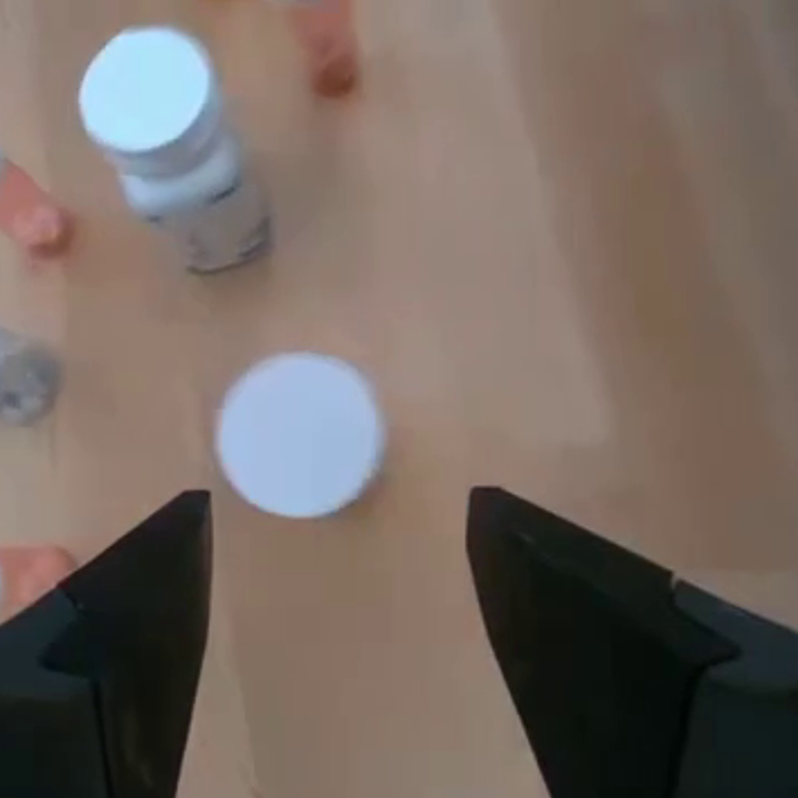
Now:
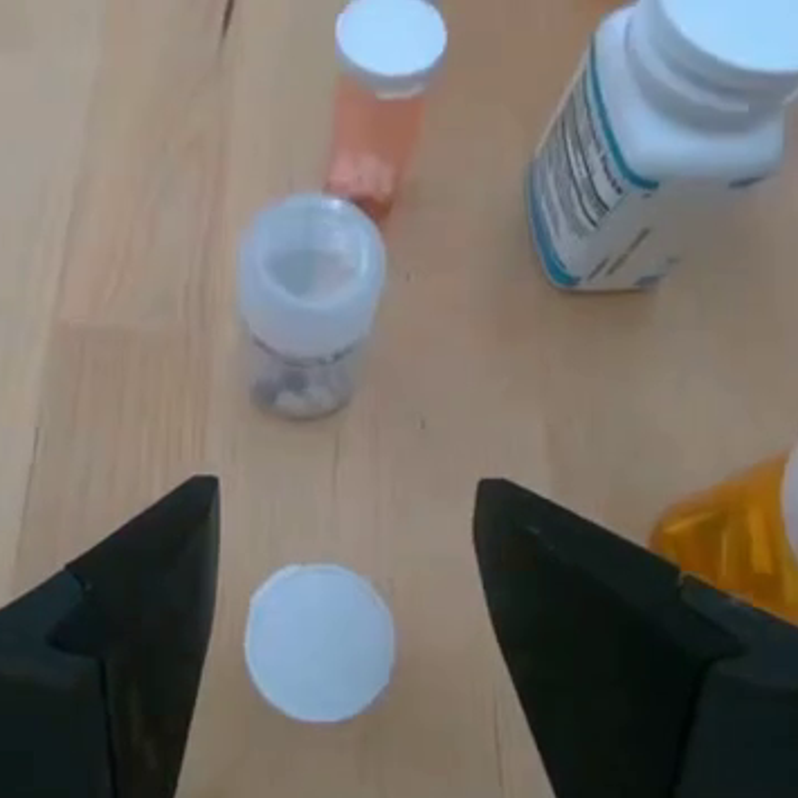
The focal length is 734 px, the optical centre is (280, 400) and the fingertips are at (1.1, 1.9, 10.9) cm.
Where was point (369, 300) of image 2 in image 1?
out of view
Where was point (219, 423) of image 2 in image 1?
out of view
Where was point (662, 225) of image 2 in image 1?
[201, 231]
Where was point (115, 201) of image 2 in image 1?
out of view
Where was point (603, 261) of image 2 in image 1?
[193, 256]
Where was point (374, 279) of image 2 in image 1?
out of view
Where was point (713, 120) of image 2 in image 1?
[169, 171]
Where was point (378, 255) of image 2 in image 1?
out of view
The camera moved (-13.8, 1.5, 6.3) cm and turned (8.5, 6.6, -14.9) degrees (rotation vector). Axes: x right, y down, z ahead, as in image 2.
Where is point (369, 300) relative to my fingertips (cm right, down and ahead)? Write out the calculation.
Match in image 1: out of view, so can't triangulate
Depth by eye ≈ 15.5 cm
Right of the camera = (x - centre x) × depth / focal length = (369 - 280) × 15.5 / 734 = 1.9 cm
Down from the camera = (y - centre y) × depth / focal length = (300 - 400) × 15.5 / 734 = -2.1 cm
From the fingertips = (right, down, depth) - fingertips = (1.9, -2.1, 15.5) - (1.1, 1.9, 10.9) = (0.8, -4.0, 4.6) cm
Would closing now pinch that exact spot? no
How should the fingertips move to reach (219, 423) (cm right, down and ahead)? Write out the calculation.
Match in image 1: out of view, so can't triangulate
Depth by eye ≈ 20.2 cm
Right of the camera = (x - centre x) × depth / focal length = (219 - 280) × 20.2 / 734 = -1.7 cm
Down from the camera = (y - centre y) × depth / focal length = (423 - 400) × 20.2 / 734 = 0.6 cm
From the fingertips = (right, down, depth) - fingertips = (-1.7, 0.6, 20.2) - (1.1, 1.9, 10.9) = (-2.8, -1.3, 9.3) cm
Would closing now pinch that exact spot? no
